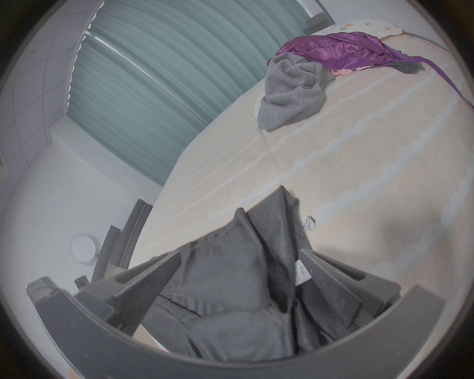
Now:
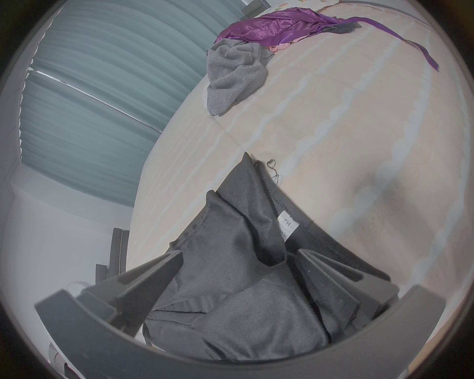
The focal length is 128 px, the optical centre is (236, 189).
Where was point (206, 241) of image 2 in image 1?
[222, 254]
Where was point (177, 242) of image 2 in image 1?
[196, 243]
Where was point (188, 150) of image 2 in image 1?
[229, 156]
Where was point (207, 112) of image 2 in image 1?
[255, 123]
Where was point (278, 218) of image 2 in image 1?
[296, 262]
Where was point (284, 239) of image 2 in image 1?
[296, 283]
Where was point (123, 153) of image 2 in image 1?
[166, 135]
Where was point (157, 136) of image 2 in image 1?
[202, 128]
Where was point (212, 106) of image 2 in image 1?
[263, 120]
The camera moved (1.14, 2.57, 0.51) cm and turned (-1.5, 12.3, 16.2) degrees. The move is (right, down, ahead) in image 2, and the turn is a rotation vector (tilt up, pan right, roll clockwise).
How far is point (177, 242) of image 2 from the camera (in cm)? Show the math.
In image 1: (196, 243)
Lens distortion: too large to triangulate
Depth ≈ 20.6 cm
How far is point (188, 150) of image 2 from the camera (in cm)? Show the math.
In image 1: (229, 156)
Lens distortion: small
With the camera's turn undone = (229, 156) rotated by (1.5, -12.3, -16.2) degrees = (191, 158)
Disparity in y = 158 - 150 = 8 px, too small to triangulate
Depth ≈ 33.6 cm
